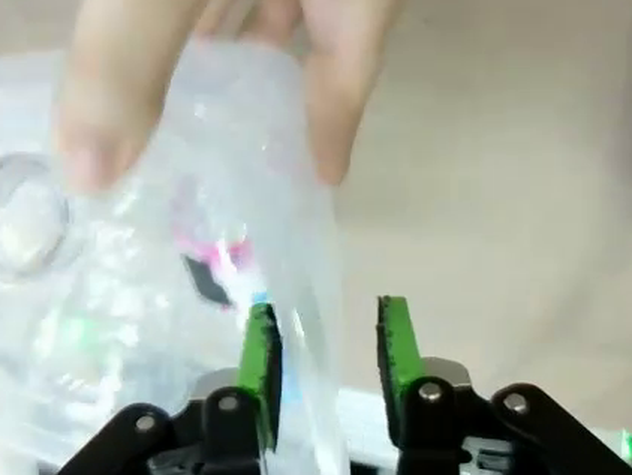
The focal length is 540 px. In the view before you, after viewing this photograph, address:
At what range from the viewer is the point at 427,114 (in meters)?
0.31

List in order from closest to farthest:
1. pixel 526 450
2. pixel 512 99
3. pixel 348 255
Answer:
pixel 526 450 < pixel 512 99 < pixel 348 255

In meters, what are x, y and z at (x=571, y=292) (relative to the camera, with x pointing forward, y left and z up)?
(0.374, -0.190, -0.043)

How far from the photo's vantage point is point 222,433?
0.10 meters

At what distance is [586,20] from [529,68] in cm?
4.3

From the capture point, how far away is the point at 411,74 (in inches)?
11.61

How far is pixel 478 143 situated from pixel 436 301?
149 mm

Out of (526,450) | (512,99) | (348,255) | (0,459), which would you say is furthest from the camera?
(0,459)

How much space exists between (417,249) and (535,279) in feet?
0.30

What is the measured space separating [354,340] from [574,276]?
0.20 meters

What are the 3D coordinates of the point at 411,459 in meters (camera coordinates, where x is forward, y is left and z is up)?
(0.090, -0.017, -0.039)

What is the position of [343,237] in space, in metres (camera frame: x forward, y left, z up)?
(0.397, -0.020, 0.000)

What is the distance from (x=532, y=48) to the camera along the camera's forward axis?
0.26 metres

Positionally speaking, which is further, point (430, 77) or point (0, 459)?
point (0, 459)

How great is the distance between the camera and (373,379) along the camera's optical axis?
0.51 meters

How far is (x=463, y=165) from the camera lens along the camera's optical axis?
12.87 inches

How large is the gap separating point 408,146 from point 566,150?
0.323ft

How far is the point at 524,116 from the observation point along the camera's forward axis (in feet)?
0.96

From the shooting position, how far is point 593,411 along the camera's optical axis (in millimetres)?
467

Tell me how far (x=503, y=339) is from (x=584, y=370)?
8.8 centimetres

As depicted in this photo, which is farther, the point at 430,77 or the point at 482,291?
the point at 482,291

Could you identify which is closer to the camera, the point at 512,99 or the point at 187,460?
the point at 187,460

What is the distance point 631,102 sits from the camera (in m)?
0.27
